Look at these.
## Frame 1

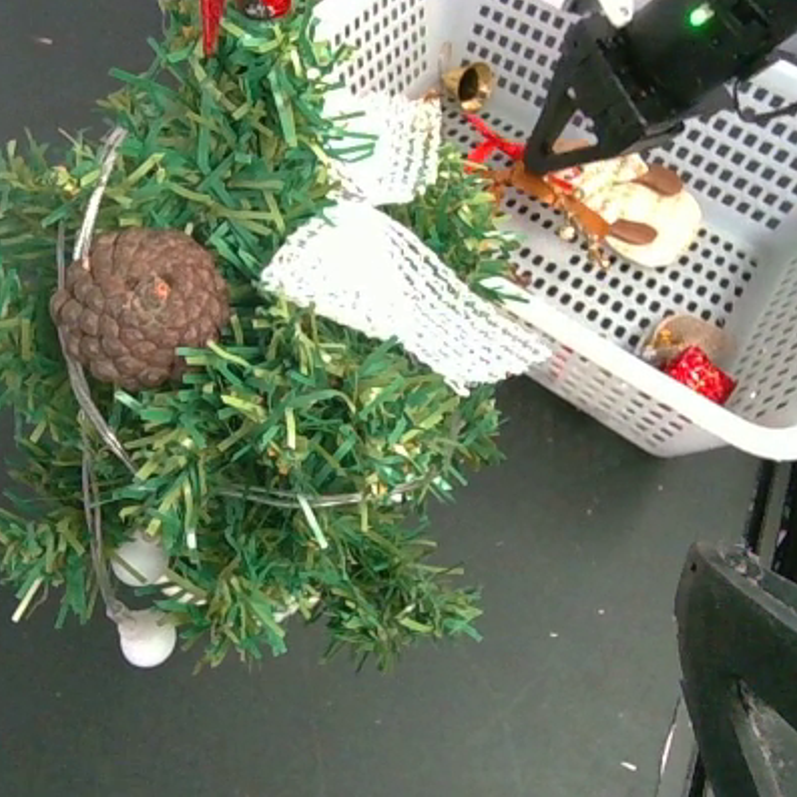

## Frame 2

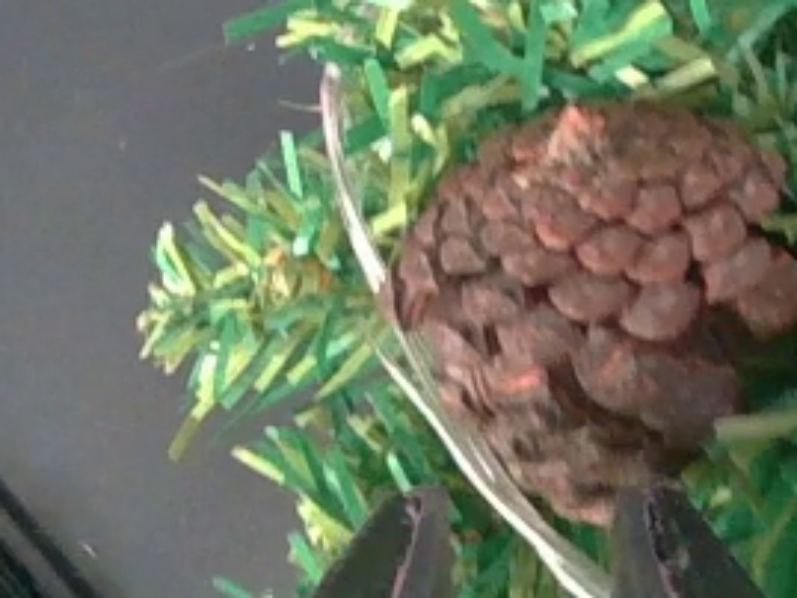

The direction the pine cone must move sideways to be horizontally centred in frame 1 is right.
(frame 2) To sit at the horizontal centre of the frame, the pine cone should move left.
